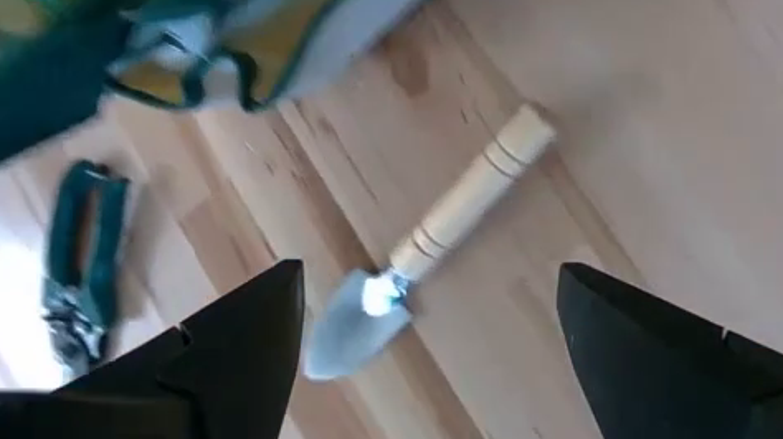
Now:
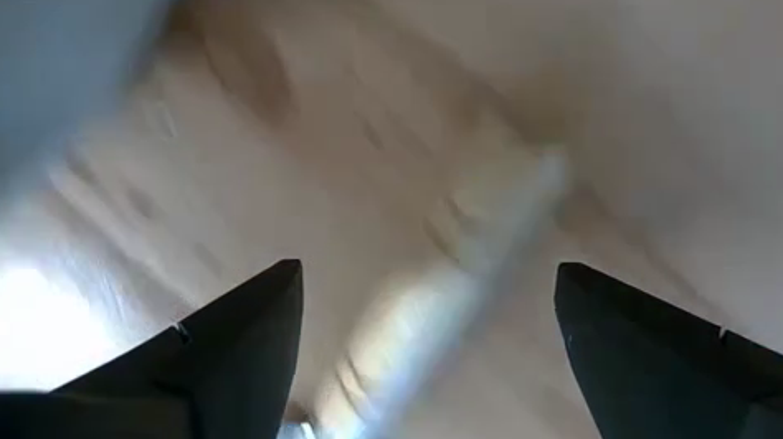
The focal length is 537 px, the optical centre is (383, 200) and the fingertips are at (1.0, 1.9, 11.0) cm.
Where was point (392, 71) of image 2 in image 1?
[481, 83]
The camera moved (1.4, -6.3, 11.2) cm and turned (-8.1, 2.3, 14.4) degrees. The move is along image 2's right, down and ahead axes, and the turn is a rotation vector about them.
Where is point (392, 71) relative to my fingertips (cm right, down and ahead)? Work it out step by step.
Same point in image 1: (481, 83)
Lens distortion: small
With the camera's turn undone = (481, 83) rotated by (8.1, -2.3, -14.4) degrees = (420, -17)
Disparity in y = -17 - 71 = -88 px
Pixels from centre = -17 - 200 = -217 px
Depth = (focal length × move down - pixels from centre × move ahead) / disparity = (537 × (-6.3) - (-217) × 11.2) / (-88) = (-3383.1 - (-2430.4)) / (-88) = -952.7 / (-88) = 10.8 cm
Right of the camera = (x - centre x) × depth / focal length = (392 - 383) × 10.8 / 537 = 0.2 cm
Down from the camera = (y - centre y) × depth / focal length = (71 - 200) × 10.8 / 537 = -2.6 cm
Offset = (right, down, depth) - fingertips = (0.2, -2.6, 10.8) - (1.0, 1.9, 11.0) = (-0.8, -4.5, -0.2) cm
Would closing now pinch that exact spot? no
